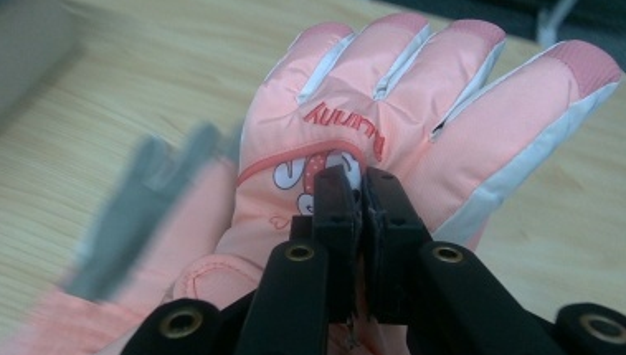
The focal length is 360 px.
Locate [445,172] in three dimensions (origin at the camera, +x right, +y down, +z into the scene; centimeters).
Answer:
(4.4, -0.2, 11.9)

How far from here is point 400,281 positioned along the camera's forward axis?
0.257 ft

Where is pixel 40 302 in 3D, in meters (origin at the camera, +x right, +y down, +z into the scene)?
(-0.164, 0.076, 0.216)

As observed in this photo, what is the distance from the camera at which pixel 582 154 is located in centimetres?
31.4

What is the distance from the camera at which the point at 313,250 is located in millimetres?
71

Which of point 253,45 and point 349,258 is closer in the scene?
point 349,258

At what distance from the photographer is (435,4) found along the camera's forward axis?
1.47 meters

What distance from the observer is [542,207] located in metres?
0.28

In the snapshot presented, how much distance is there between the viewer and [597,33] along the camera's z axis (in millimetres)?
1466

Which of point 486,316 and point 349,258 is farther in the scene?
point 349,258

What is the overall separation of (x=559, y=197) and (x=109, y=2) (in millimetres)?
474

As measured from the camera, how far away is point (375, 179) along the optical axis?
0.10m

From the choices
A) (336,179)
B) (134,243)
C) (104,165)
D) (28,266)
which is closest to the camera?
(336,179)

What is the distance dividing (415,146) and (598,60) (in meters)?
0.07

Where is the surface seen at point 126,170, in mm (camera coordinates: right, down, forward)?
(-132, -5, 254)

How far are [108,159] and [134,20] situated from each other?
17.7 cm

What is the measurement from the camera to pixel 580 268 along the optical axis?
0.835 ft

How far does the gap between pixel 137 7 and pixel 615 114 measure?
49.8 cm

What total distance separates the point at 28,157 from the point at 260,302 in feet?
0.99

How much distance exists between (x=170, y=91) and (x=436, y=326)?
12.34 inches

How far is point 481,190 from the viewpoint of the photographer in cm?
11.5

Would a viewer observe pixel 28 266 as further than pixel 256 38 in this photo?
No

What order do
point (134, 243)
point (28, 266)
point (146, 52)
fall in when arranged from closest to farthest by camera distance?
point (134, 243) → point (28, 266) → point (146, 52)
